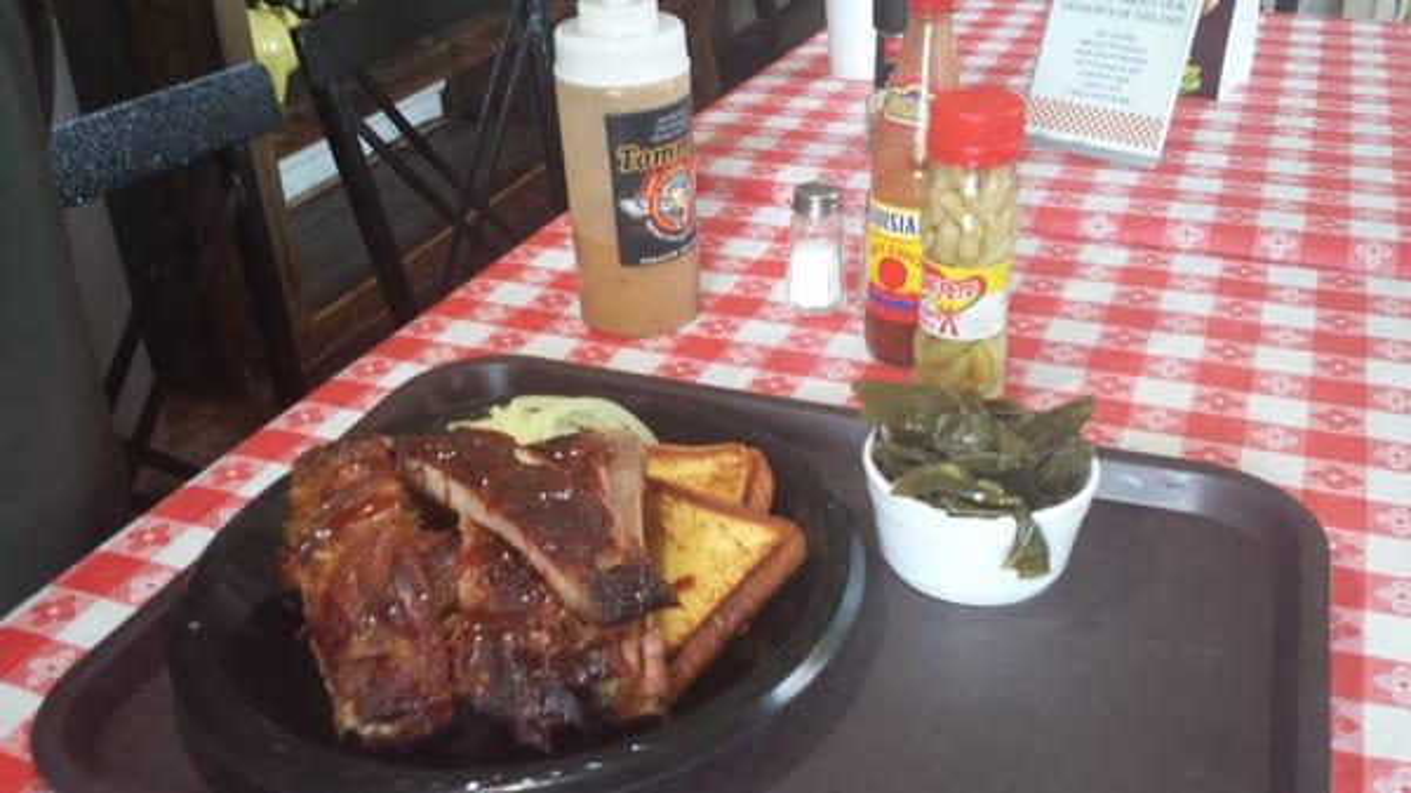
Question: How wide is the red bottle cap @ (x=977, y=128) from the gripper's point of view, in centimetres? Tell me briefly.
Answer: I'd estimate 4.5 cm.

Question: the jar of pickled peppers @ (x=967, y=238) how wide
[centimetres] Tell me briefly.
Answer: roughly 4.4 cm

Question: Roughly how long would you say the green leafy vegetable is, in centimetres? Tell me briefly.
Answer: Maybe 10.2 cm.

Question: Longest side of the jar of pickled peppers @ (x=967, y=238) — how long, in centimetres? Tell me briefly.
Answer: close to 14.9 cm

